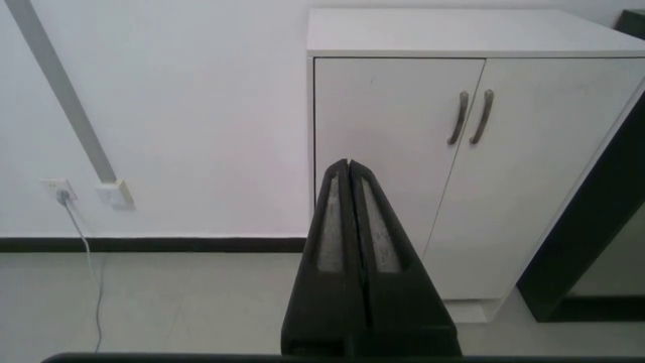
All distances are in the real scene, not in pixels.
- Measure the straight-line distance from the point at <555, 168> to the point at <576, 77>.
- about 16.2 cm
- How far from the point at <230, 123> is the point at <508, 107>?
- about 56.5 cm
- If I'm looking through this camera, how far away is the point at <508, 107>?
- about 47.6 cm
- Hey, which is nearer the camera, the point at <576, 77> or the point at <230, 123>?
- the point at <576, 77>
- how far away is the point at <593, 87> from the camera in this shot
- about 46.1 cm
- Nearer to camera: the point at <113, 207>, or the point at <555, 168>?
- the point at <555, 168>
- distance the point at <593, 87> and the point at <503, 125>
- about 12.2 cm
